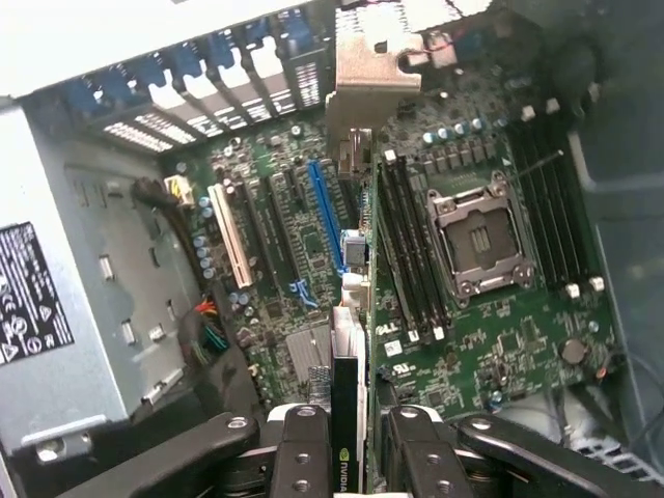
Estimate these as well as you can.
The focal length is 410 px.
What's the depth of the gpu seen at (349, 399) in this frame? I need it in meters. Looks like 0.124m.
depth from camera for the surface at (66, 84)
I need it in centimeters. 21.3cm from the camera.
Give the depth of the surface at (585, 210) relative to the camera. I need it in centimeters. About 33.7cm.
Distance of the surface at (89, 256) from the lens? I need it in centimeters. 21.3cm from the camera.
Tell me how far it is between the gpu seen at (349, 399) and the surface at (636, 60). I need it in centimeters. Estimated: 27.1cm.
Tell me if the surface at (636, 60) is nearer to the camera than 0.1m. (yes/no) No
